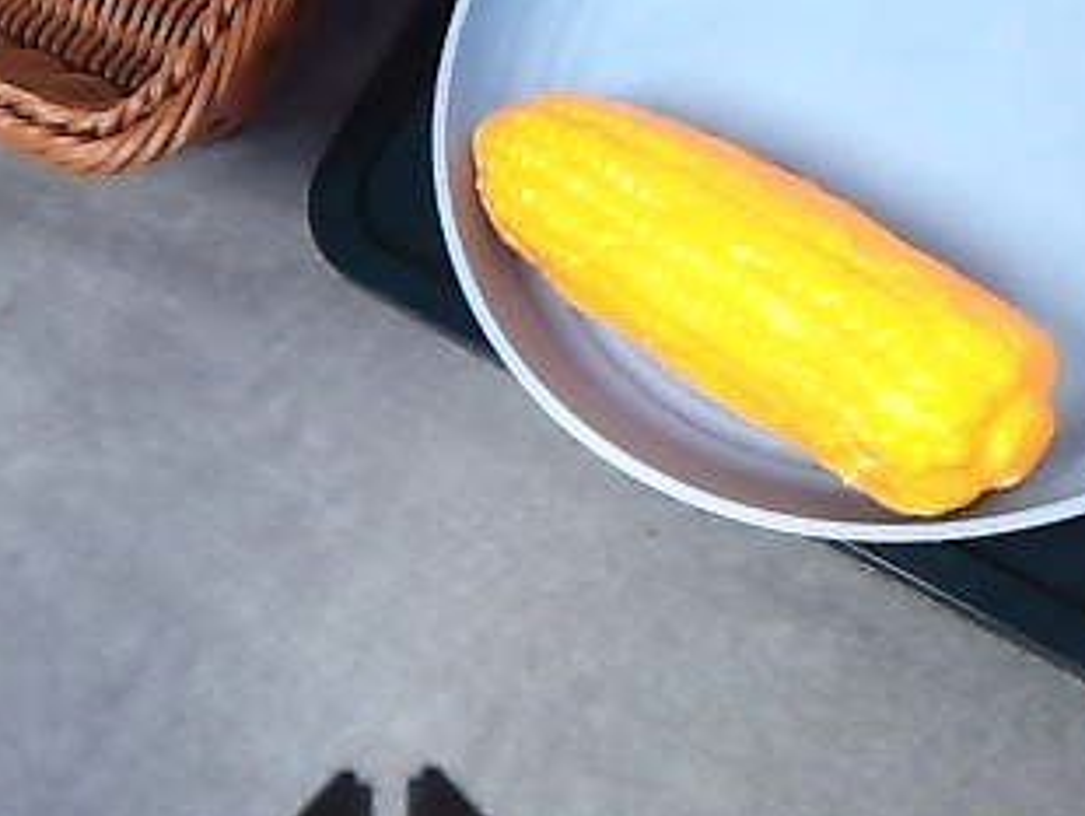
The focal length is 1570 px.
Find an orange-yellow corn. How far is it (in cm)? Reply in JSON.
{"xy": [747, 274], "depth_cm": 30.1}
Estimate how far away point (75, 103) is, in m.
0.370
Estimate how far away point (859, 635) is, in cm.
32.0
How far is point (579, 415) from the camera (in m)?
0.330
